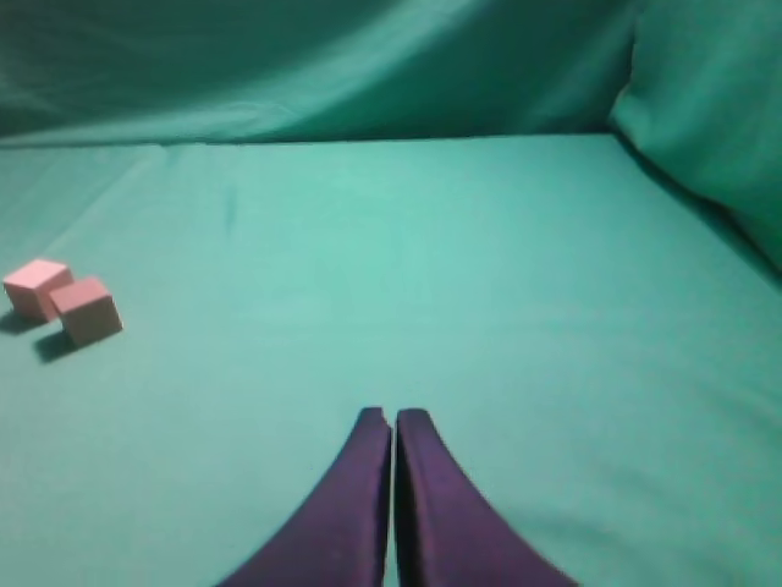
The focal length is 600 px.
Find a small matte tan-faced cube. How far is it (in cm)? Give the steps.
Position in the image: (28, 286)
Edge pixels: (28, 263), (55, 317)
Apparent size = sqrt((55 - 28)^2 + (317 - 263)^2) = 60 px
Physical size: about 4.3 cm
Depth = focal length * physical size / apparent size = 600 * 4.3 / 60 = 43.0 cm
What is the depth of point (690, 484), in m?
0.27
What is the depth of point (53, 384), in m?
0.35
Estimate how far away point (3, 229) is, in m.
0.53
